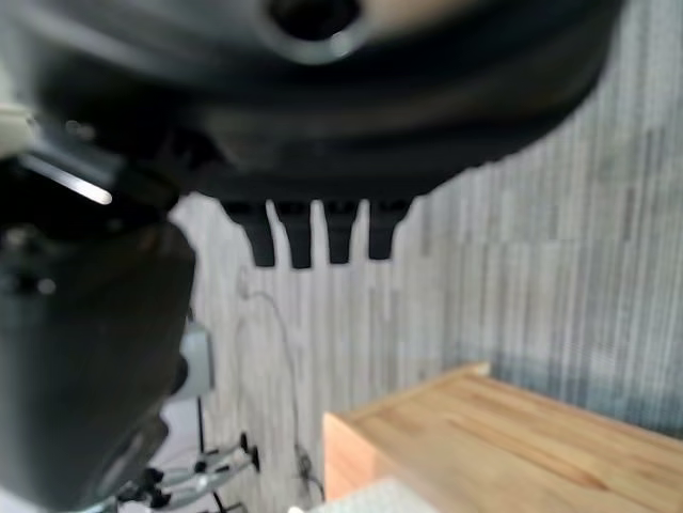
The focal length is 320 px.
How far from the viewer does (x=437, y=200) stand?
0.784 metres

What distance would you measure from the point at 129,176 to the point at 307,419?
1570 mm

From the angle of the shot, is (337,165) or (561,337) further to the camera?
(561,337)

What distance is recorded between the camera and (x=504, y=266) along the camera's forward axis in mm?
665

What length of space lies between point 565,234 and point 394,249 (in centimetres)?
43.3

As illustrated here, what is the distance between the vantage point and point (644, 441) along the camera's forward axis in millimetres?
425

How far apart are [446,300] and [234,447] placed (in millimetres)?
1641

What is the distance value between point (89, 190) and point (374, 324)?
40.15 inches

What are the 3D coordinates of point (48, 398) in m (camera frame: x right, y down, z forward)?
(-0.056, 0.025, 0.061)

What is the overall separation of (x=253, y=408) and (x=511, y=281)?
5.471ft

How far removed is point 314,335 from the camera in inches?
54.48

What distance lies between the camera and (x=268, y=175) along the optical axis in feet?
0.245

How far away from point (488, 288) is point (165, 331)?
0.724 metres

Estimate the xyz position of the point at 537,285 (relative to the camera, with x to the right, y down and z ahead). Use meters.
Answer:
(0.379, 0.036, 0.616)

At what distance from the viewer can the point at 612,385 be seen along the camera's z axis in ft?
1.767

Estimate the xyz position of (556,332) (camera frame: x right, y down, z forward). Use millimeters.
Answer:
(405, 123, 601)

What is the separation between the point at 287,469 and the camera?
1577 mm

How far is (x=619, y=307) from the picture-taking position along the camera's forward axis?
0.516 m

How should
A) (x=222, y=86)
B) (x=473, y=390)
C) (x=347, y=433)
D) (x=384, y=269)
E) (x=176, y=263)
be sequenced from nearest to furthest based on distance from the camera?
1. (x=222, y=86)
2. (x=176, y=263)
3. (x=347, y=433)
4. (x=473, y=390)
5. (x=384, y=269)

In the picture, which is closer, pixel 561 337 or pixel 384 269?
pixel 561 337

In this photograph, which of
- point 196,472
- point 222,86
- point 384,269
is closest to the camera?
point 222,86

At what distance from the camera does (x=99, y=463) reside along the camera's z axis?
7.6cm

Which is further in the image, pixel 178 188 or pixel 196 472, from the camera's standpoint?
pixel 196 472
